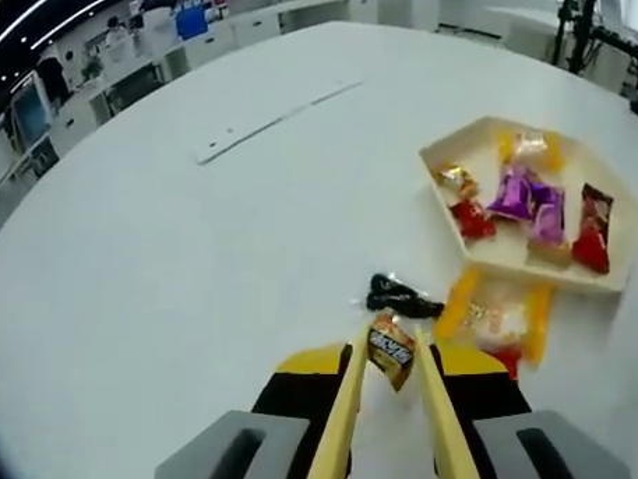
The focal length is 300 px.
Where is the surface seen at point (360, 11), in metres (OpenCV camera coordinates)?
(0.286, -2.264, 2.301)

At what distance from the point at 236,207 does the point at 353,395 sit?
23.7 cm

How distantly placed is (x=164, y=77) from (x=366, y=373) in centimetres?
313.3

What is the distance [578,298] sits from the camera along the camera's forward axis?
149 millimetres

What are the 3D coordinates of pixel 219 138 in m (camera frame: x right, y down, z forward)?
(-0.145, -0.136, 0.385)

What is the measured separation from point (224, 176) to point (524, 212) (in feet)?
0.996

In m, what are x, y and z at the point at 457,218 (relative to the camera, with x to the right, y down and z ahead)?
(0.102, -0.015, 0.202)

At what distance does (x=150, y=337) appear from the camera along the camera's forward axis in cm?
20.6

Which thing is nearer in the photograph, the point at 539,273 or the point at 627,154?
the point at 539,273

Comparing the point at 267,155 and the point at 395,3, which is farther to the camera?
the point at 395,3

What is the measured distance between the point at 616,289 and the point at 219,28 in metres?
2.432

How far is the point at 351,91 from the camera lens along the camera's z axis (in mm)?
418

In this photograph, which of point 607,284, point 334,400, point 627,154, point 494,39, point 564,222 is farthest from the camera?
point 494,39

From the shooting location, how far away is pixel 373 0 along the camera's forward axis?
2301mm

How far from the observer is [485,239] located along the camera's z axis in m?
0.193

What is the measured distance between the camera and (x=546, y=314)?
138 millimetres

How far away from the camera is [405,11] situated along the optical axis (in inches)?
119.74

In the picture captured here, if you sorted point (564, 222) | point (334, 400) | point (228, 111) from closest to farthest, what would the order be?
1. point (334, 400)
2. point (564, 222)
3. point (228, 111)

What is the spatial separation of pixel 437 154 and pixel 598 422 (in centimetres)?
25.5

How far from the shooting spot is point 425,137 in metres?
0.303

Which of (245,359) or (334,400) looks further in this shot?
(245,359)

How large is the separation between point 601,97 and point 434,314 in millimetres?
620

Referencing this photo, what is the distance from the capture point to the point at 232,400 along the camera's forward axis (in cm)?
16.6
